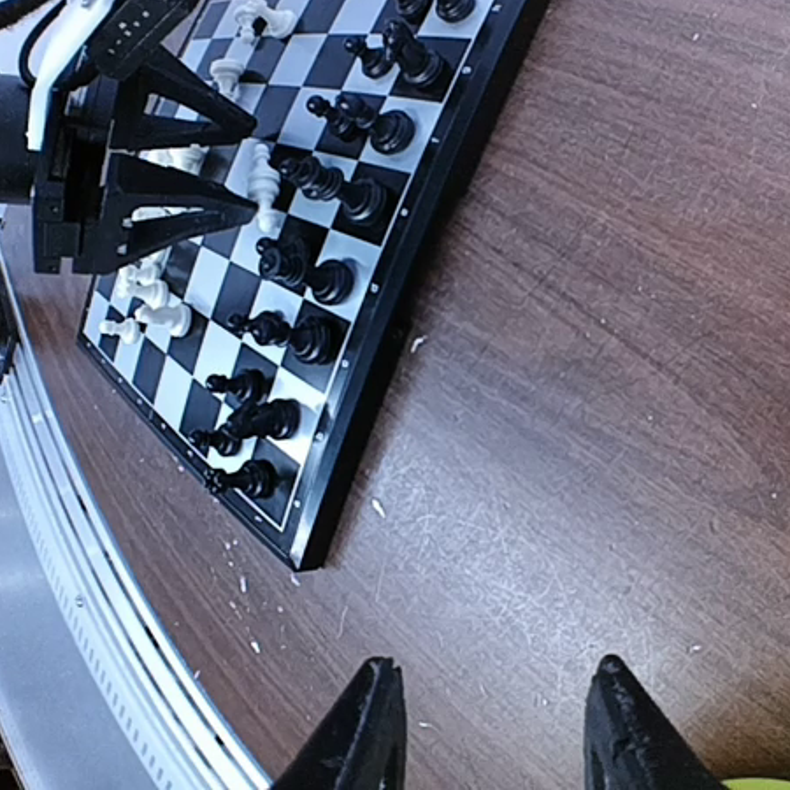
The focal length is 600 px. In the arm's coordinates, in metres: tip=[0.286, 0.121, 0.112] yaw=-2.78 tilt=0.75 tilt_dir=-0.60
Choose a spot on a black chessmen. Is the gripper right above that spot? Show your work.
Black chessmen: pixel (413, 4)
Where the gripper would land: (641, 578)
Offset right in the image ~ -0.073 m
Offset up in the image ~ 0.236 m
Image right, in the arm's axes = (cos(yaw), sin(yaw)) = (cos(-2.78), sin(-2.78)) = (-0.935, -0.354)
Image up, in the arm's axes = (-sin(yaw), cos(yaw)) = (0.354, -0.935)
Move = offset right * image right + offset up * image up = -0.073 * (-0.935, -0.354) + 0.236 * (0.354, -0.935) = (0.152, -0.195) m
New position = tip + move = (0.286, 0.121) + (0.152, -0.195) = (0.438, -0.074) m
Distance to move = sqrt(0.152**2 + (-0.195)**2) = 0.247 m
Lined up (within 0.02 m)? 0.247 >= 0.02, so no
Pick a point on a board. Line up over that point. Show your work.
Board: pixel (160, 373)
Where the gripper would land: (641, 578)
Offset right in the image ~ -0.252 m
Offset up in the image ~ 0.089 m
Image right, in the arm's axes = (cos(yaw), sin(yaw)) = (cos(-2.78), sin(-2.78)) = (-0.935, -0.354)
Image up, in the arm's axes = (-sin(yaw), cos(yaw)) = (0.354, -0.935)
Move = offset right * image right + offset up * image up = -0.252 * (-0.935, -0.354) + 0.089 * (0.354, -0.935) = (0.267, 0.006) m
New position = tip + move = (0.286, 0.121) + (0.267, 0.006) = (0.553, 0.127) m
Distance to move = sqrt(0.267**2 + 0.006**2) = 0.267 m
Lined up to begin with (within 0.02 m)? 0.267 >= 0.02, so no
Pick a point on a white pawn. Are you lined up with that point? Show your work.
White pawn: pixel (176, 316)
Where the gripper would land: (641, 578)
Offset right in the image ~ -0.223 m
Offset up in the image ~ 0.114 m
Image right, in the arm's axes = (cos(yaw), sin(yaw)) = (cos(-2.78), sin(-2.78)) = (-0.935, -0.354)
Image up, in the arm's axes = (-sin(yaw), cos(yaw)) = (0.354, -0.935)
Move = offset right * image right + offset up * image up = -0.223 * (-0.935, -0.354) + 0.114 * (0.354, -0.935) = (0.249, -0.028) m
New position = tip + move = (0.286, 0.121) + (0.249, -0.028) = (0.535, 0.093) m
Distance to move = sqrt(0.249**2 + (-0.028)**2) = 0.251 m
Lined up (within 0.02 m)? 0.251 >= 0.02, so no
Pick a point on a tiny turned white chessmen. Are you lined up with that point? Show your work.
Tiny turned white chessmen: pixel (281, 21)
Where the gripper would land: (641, 578)
Offset right in the image ~ -0.161 m
Offset up in the image ~ 0.273 m
Image right, in the arm's axes = (cos(yaw), sin(yaw)) = (cos(-2.78), sin(-2.78)) = (-0.935, -0.354)
Image up, in the arm's axes = (-sin(yaw), cos(yaw)) = (0.354, -0.935)
Move = offset right * image right + offset up * image up = -0.161 * (-0.935, -0.354) + 0.273 * (0.354, -0.935) = (0.247, -0.198) m
New position = tip + move = (0.286, 0.121) + (0.247, -0.198) = (0.533, -0.077) m
Distance to move = sqrt(0.247**2 + (-0.198)**2) = 0.317 m
Lined up (within 0.02 m)? 0.317 >= 0.02, so no
